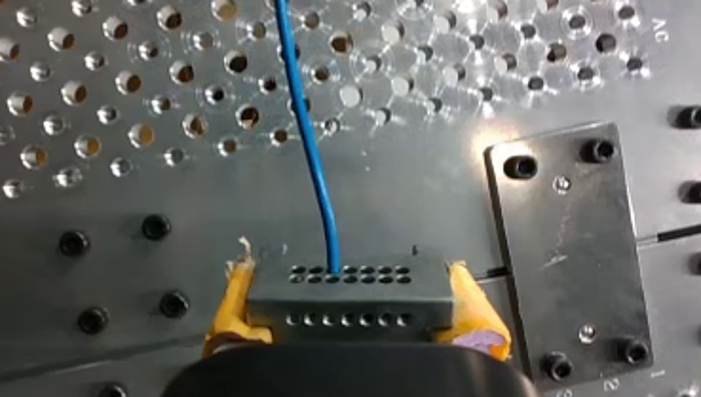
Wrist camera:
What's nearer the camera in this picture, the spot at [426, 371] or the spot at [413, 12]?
spot at [426, 371]

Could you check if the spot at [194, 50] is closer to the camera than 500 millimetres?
yep

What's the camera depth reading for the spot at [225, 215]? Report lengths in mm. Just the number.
218

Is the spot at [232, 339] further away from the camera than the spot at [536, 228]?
nope

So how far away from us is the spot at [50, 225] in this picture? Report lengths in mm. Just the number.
213

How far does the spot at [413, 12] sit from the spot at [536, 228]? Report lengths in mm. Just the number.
96

